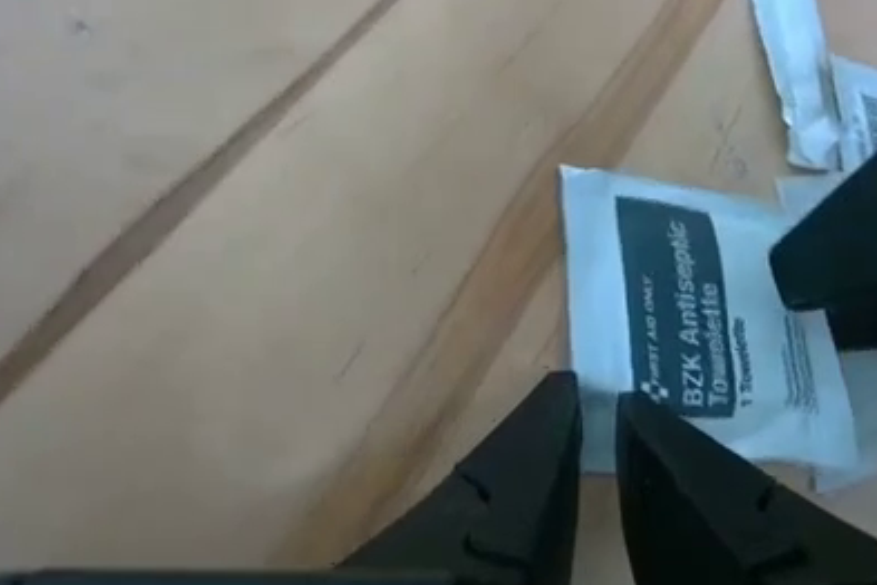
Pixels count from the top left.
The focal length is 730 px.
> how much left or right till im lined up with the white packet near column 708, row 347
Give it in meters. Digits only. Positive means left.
-0.019
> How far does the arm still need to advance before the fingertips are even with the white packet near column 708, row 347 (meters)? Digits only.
0.007
